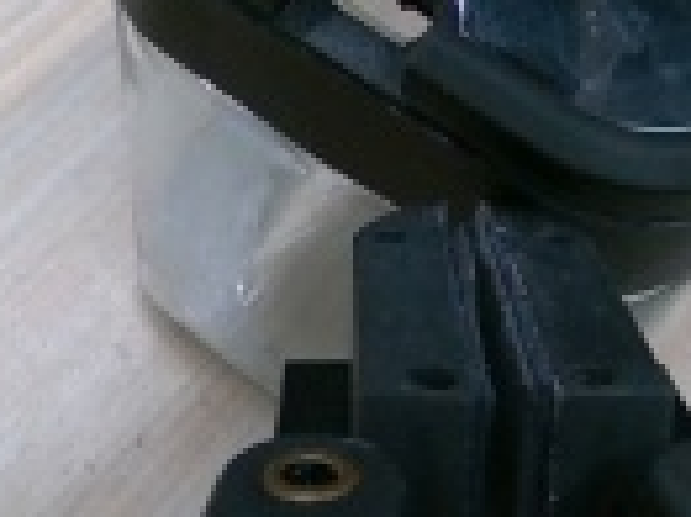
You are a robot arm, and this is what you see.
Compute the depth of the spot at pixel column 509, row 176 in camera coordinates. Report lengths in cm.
Roughly 9.0 centimetres.
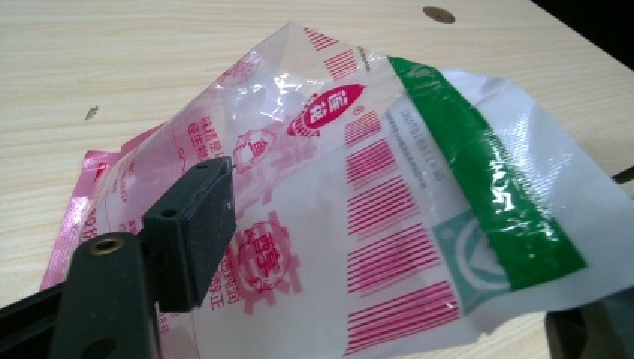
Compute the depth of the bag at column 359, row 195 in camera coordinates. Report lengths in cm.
Roughly 9.3 centimetres.
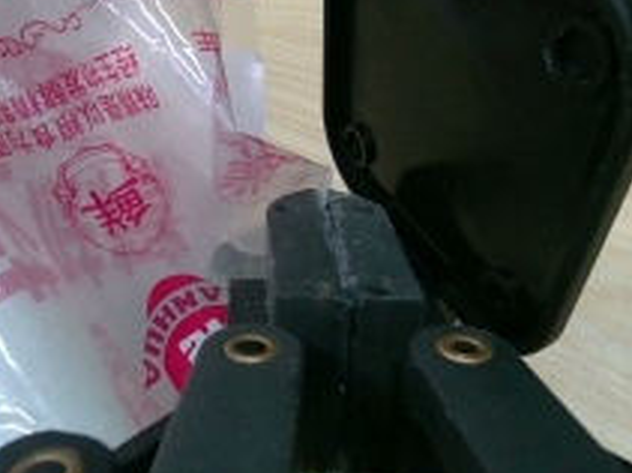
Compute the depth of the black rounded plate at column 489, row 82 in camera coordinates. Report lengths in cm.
Roughly 10.1 centimetres.
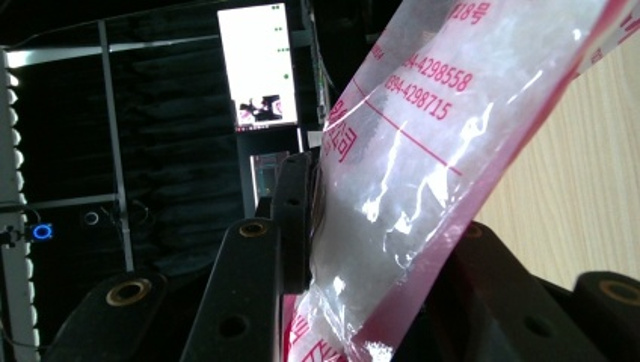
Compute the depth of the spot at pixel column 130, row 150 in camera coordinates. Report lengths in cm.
Roughly 246.0 centimetres.
